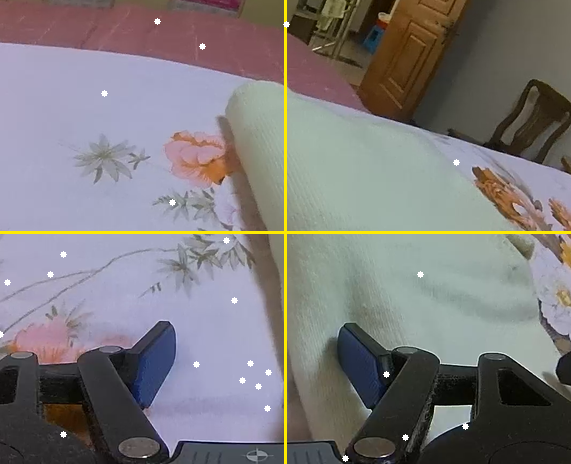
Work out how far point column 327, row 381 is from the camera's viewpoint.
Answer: 0.15 m
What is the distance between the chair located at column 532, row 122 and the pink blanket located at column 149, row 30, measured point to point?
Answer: 2.22 m
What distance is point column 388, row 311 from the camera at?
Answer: 0.17 m
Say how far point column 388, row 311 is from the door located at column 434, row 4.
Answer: 3.20 m
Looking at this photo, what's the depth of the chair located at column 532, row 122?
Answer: 2.11 m
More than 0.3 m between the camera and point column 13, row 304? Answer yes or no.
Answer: No
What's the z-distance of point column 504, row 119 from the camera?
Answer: 2.33 m
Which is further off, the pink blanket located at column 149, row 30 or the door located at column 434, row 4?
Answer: The door
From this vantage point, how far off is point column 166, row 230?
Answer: 0.21 m
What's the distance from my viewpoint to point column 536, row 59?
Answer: 2.06 m
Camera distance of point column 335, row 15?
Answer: 3.99 m
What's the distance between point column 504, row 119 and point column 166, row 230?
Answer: 2.73 m
